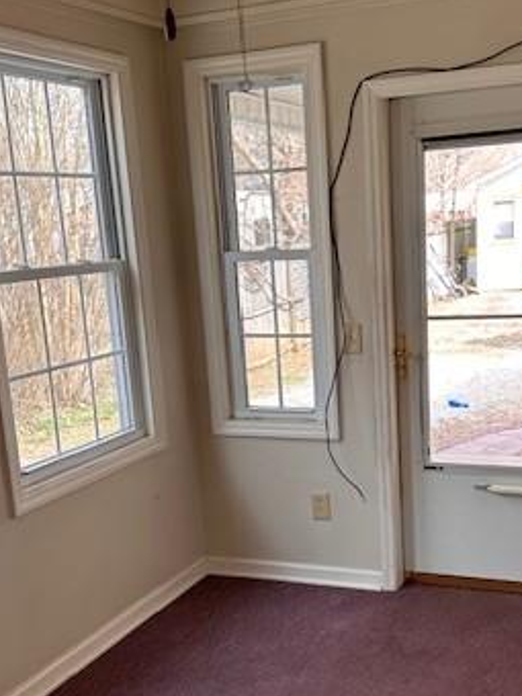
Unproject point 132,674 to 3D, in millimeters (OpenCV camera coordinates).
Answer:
(-459, 1156, 3109)

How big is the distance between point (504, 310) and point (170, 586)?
177 centimetres

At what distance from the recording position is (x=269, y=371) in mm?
3803

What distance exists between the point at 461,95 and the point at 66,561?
2.20 m

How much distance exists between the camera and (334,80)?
11.4 feet

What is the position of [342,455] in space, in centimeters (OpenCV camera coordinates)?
(34, 44, 366)

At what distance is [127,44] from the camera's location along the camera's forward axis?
11.7ft

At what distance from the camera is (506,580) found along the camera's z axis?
3530mm

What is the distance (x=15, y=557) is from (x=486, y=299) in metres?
1.93

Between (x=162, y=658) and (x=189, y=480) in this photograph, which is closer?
(x=162, y=658)

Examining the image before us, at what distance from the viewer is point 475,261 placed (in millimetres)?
3410

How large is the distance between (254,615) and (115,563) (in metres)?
0.59

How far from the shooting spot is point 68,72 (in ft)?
11.0

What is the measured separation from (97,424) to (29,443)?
0.37m

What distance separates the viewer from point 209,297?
3802mm

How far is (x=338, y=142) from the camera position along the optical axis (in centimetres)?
349

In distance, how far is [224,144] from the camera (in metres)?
3.76

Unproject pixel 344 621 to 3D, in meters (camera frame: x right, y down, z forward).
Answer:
(0.32, 1.06, 3.39)

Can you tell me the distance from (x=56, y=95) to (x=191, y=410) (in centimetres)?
135
